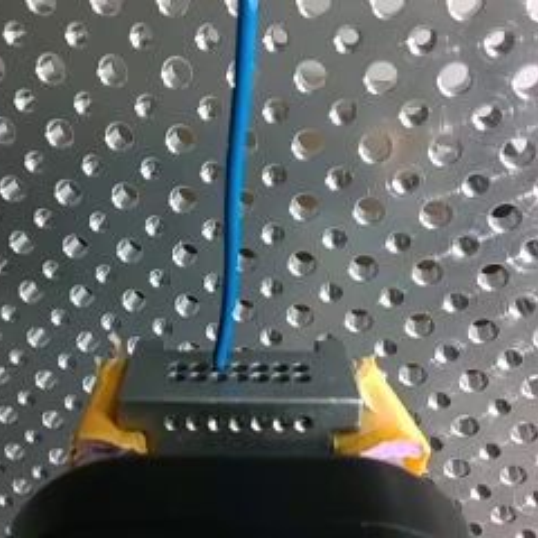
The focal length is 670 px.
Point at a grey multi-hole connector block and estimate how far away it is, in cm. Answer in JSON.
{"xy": [270, 406], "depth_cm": 11.2}
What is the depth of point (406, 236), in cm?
21.4
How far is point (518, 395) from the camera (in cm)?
23.3
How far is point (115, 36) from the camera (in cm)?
20.0
